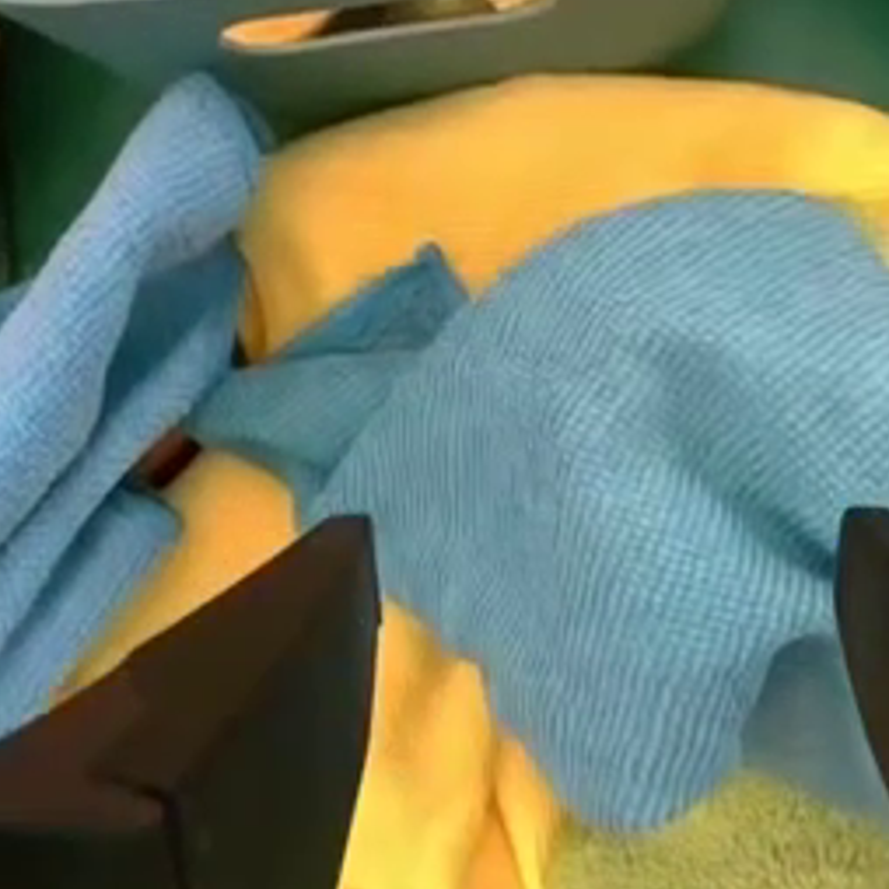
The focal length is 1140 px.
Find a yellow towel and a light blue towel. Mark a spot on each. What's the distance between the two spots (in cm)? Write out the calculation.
Yellow towel: at (477, 169), depth ≈ 24.7 cm
Light blue towel: at (694, 386), depth ≈ 17.5 cm
Gap in the image plane ≈ 5.8 cm
Depth gap = 24.7 - 17.5 = 7.2 cm
Distance = √(gap in the image plane² + depth gap²) = √(5.8² + 7.2²) = 9.2 cm
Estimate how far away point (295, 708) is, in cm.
7.7
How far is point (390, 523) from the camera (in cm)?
19.5
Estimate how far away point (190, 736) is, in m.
0.07
